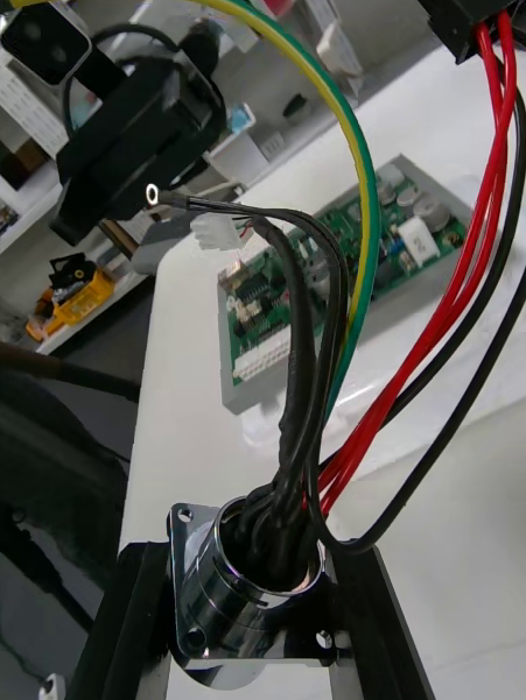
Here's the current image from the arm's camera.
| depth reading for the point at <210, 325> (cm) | 71 |
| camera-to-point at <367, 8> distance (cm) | 152 |
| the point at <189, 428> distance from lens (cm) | 57 |
